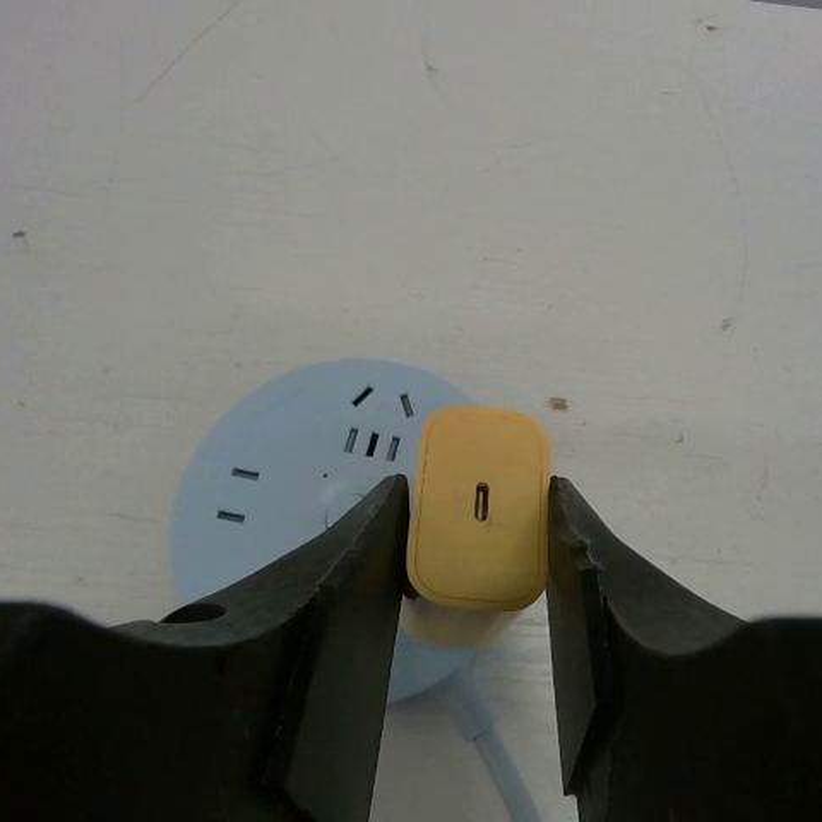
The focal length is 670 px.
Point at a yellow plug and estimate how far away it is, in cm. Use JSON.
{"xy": [478, 531], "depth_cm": 13.0}
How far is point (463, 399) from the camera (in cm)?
20.2
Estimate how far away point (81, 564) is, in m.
0.204
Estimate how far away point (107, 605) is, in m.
0.201
